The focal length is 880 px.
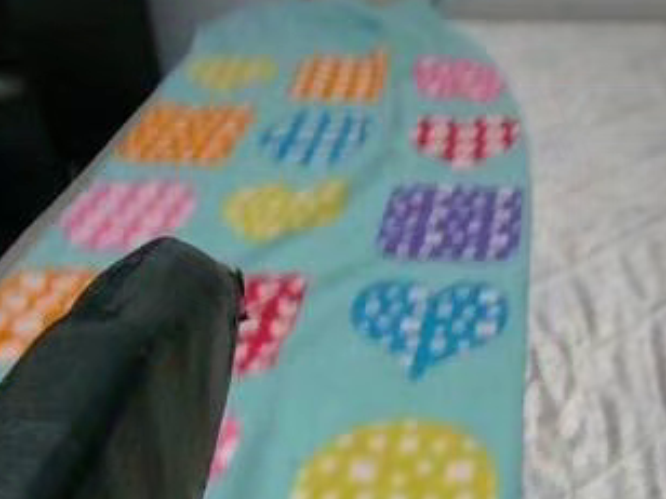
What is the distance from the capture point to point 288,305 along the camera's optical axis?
74.5cm

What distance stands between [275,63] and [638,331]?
0.651 m

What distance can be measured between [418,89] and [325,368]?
509 mm

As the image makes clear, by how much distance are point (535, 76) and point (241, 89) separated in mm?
370

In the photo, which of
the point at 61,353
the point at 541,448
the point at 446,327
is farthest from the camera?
the point at 446,327

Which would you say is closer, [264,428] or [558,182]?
[264,428]

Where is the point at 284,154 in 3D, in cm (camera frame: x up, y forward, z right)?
(10.1, 96.7, -5.0)

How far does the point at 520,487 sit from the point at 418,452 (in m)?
0.073

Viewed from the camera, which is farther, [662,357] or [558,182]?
[558,182]

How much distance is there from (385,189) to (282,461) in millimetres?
369

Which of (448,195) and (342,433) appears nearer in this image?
(342,433)

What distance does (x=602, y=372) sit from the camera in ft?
2.113

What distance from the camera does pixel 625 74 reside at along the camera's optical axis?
1.103 meters

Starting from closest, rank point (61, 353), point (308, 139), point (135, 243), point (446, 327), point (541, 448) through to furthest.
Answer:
point (61, 353) < point (541, 448) < point (446, 327) < point (135, 243) < point (308, 139)

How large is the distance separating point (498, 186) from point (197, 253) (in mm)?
818

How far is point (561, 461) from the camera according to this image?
576mm

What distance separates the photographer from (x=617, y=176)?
34.91 inches

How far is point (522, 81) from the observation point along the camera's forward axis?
1.100m

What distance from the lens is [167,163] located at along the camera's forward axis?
3.183 ft

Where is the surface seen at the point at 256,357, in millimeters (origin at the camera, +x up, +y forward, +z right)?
(-84, 695, -57)

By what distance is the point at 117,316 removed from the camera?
0.254 feet

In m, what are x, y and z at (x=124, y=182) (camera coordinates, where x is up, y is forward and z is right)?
(0.067, 0.942, -0.210)

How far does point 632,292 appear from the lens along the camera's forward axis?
72.2 cm
